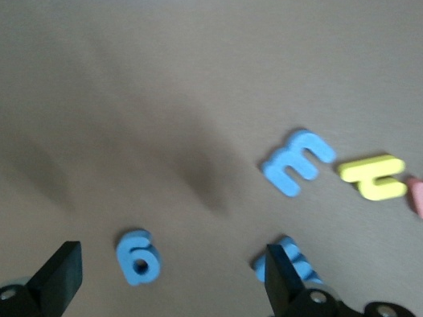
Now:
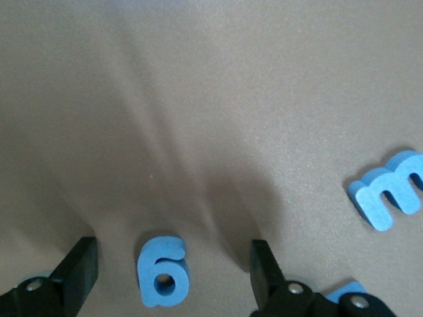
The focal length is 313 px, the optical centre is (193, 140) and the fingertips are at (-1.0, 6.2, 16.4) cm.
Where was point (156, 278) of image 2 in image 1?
[133, 263]
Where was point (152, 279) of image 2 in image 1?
[130, 264]
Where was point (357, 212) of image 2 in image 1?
[270, 185]
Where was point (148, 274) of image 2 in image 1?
[126, 261]
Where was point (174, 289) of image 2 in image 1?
[148, 269]
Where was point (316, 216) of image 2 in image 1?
[241, 193]
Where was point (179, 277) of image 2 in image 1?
[150, 260]
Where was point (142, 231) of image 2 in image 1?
[117, 230]
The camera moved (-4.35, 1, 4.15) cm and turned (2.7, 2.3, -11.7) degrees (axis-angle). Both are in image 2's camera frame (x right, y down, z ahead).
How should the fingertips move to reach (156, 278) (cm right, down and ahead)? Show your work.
Same point in image 1: (133, 263)
Lens distortion: small
Without the rotation = (133, 263) rotated by (-2.7, -2.3, 11.7) degrees = (93, 265)
Shift in x = 93 - 156 = -63 px
Pixels from centre = 93 - 193 = -100 px
Depth = (focal length × move right - pixels from centre × move ahead) / shift = (313 × (-4.35) - (-100) × 4.15) / (-63) = (-1361.55 - (-415)) / (-63) = -946.55 / (-63) = 15.0 cm
Right of the camera = (x - centre x) × depth / focal length = (156 - 193) × 15.0 / 313 = -1.8 cm
Down from the camera = (y - centre y) × depth / focal length = (278 - 140) × 15.0 / 313 = 6.6 cm
From the fingertips = (right, down, depth) - fingertips = (-1.8, 6.6, 15.0) - (-1.0, 6.2, 16.4) = (-0.8, 0.4, -1.4) cm
If I closed now, would that point be between the fingertips? yes
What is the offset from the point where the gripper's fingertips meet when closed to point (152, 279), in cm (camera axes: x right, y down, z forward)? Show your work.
Same point in image 1: (130, 264)
Lens distortion: small
Without the rotation = (130, 264) rotated by (-2.7, -2.3, 11.7) degrees = (89, 265)
Shift in x = 89 - 152 = -63 px
Pixels from centre = 89 - 193 = -104 px
Depth = (focal length × move right - pixels from centre × move ahead) / shift = (313 × (-4.35) - (-104) × 4.15) / (-63) = (-1361.55 - (-431.6)) / (-63) = -929.95 / (-63) = 14.8 cm
Right of the camera = (x - centre x) × depth / focal length = (152 - 193) × 14.8 / 313 = -1.9 cm
Down from the camera = (y - centre y) × depth / focal length = (279 - 140) × 14.8 / 313 = 6.6 cm
From the fingertips = (right, down, depth) - fingertips = (-1.9, 6.6, 14.8) - (-1.0, 6.2, 16.4) = (-0.9, 0.4, -1.6) cm
If I closed now, would that point be between the fingertips? yes
